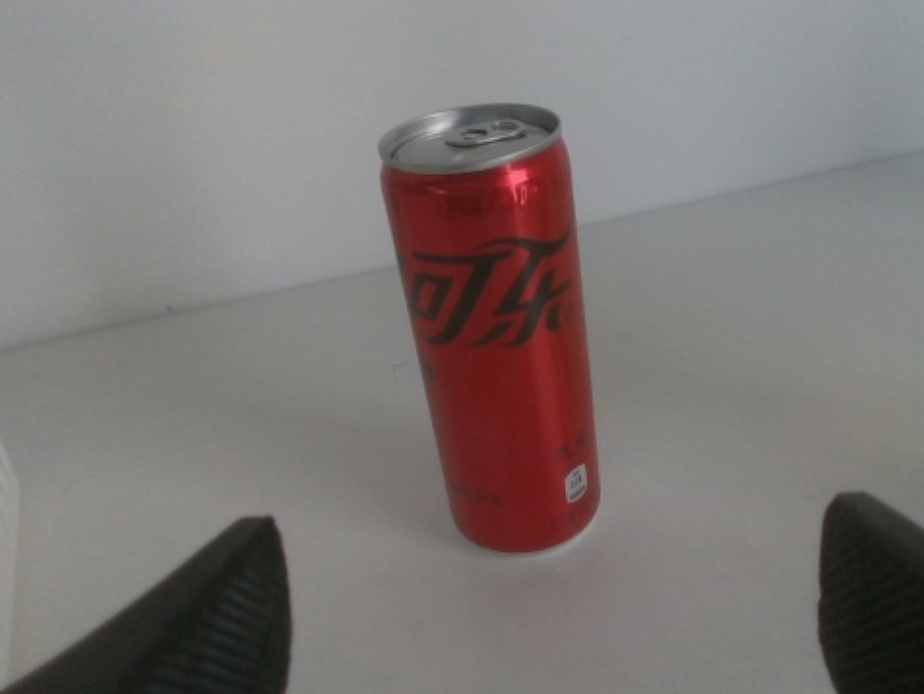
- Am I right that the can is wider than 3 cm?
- Yep
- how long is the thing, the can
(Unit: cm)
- About 15.1 cm
